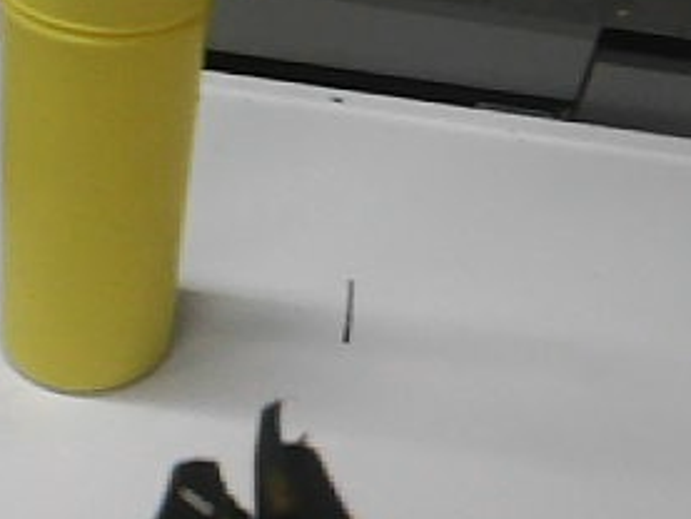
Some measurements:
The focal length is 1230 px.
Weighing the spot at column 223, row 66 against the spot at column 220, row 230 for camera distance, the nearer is the spot at column 220, row 230.
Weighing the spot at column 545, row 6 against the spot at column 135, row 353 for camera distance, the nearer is the spot at column 135, row 353.
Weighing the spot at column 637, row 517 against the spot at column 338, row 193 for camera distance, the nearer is the spot at column 637, row 517.
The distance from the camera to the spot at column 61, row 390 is 41.8 cm.
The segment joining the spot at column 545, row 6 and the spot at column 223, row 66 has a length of 15.8 cm.
